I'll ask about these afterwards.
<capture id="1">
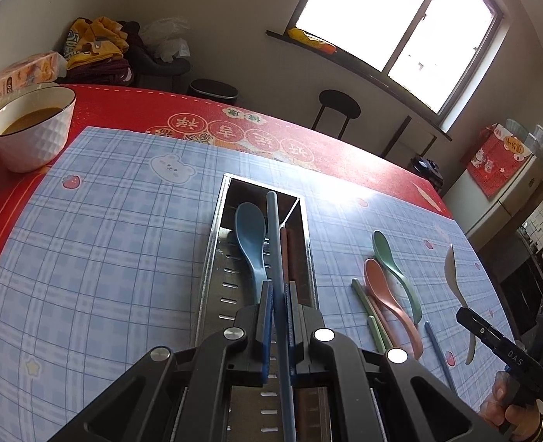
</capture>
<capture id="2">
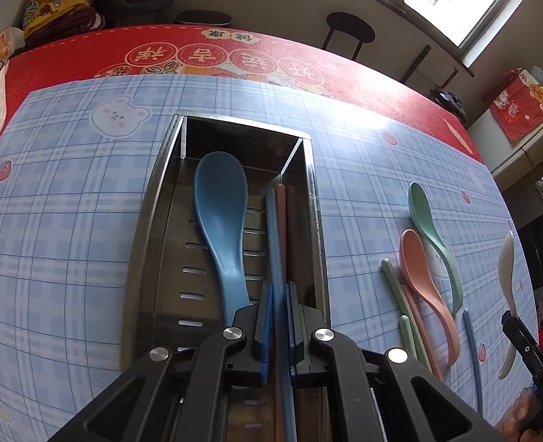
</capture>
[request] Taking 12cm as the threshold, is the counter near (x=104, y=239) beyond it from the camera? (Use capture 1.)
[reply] yes
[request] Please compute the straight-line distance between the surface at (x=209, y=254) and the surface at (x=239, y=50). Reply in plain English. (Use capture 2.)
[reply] It's about 30.8cm.
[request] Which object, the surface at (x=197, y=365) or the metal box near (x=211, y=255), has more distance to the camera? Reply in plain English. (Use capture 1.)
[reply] The metal box near (x=211, y=255) is the more distant one.
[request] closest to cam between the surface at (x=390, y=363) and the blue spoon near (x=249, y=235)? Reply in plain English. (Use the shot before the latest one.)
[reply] It looks like the surface at (x=390, y=363) is nearer.
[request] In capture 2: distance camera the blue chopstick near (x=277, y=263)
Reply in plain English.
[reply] Looks like 14.1cm.
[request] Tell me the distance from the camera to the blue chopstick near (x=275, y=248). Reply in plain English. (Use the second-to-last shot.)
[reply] Depth: 14.3cm.
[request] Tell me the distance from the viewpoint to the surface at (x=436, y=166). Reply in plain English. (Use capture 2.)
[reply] It's about 30.7cm away.
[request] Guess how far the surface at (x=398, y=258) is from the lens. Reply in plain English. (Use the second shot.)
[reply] The camera is 19.3cm from the surface at (x=398, y=258).
